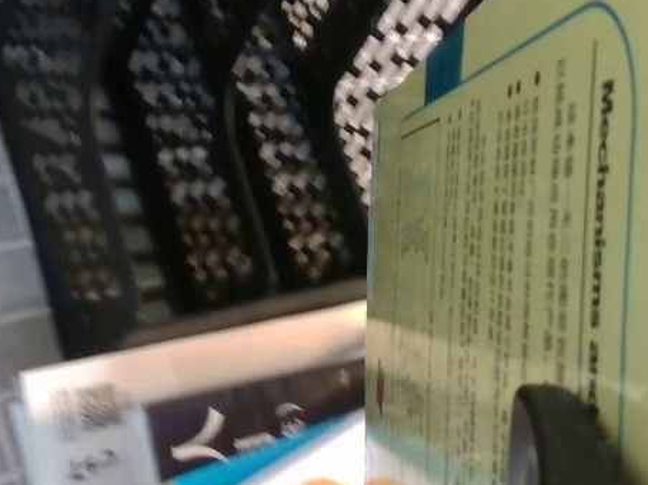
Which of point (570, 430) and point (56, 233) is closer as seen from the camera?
point (570, 430)

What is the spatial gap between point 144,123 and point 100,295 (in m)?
0.168

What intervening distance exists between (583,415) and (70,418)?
37.5 cm

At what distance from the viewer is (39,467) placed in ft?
1.368

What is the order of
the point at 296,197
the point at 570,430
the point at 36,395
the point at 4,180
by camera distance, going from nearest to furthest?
the point at 570,430 < the point at 36,395 < the point at 4,180 < the point at 296,197

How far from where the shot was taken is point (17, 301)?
492 millimetres

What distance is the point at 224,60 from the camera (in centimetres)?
61.1

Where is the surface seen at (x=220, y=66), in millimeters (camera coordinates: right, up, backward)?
(-74, 127, -616)

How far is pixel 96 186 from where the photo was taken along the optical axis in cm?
44.3

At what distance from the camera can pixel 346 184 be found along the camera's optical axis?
24.67 inches

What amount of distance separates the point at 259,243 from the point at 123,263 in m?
0.167

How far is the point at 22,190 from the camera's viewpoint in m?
0.510

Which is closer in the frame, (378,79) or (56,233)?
(56,233)

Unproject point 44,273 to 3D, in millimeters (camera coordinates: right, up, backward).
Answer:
(-162, -18, -500)

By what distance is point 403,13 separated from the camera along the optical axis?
586mm

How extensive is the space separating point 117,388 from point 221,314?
6.9 cm

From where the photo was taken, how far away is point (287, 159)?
614 mm
